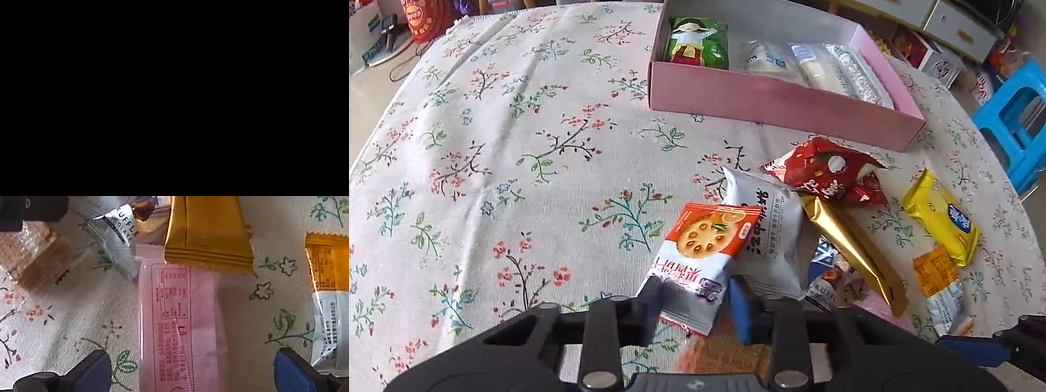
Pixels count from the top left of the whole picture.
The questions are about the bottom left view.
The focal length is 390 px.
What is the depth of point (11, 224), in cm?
14.4
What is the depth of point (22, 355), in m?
0.185
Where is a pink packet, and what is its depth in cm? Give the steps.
Location: (183, 345)
Opposite edges: (140, 358), (226, 356)
Apparent size = √((226 − 140)² + (358 − 356)²) = 86 px
Real size ≈ 3.1 cm
Depth = focal length × real size ÷ apparent size = 390 × 3.1 ÷ 86 = 14.1 cm
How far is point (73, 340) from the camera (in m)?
0.185
